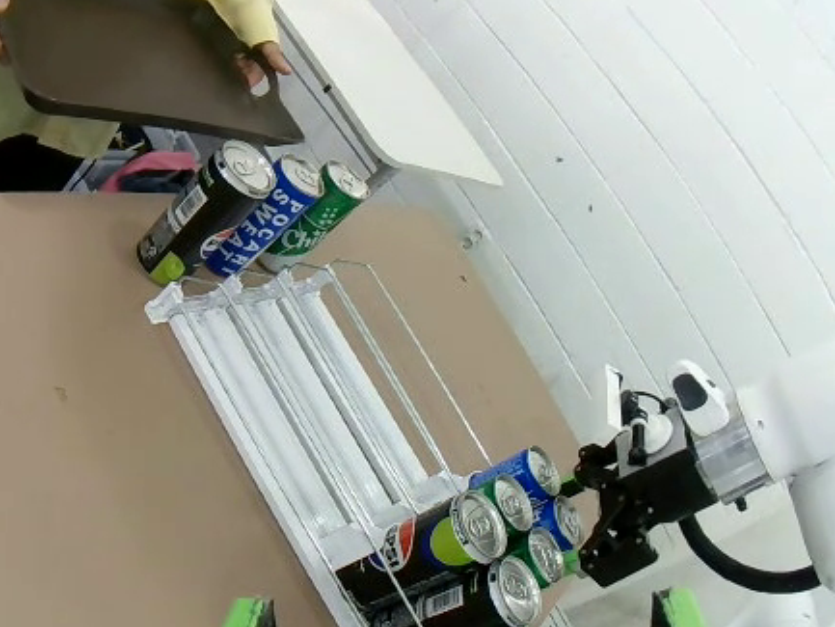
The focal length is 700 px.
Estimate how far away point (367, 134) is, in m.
1.190
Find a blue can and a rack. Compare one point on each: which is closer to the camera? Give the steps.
Blue can: at (297, 182), depth ≈ 58.9 cm
Rack: at (276, 346), depth ≈ 65.8 cm
Compare the depths: 58.9 < 65.8
Closer: blue can
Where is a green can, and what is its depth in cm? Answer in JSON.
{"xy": [346, 190], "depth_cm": 64.6}
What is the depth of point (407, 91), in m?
1.503
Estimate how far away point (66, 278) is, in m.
0.521
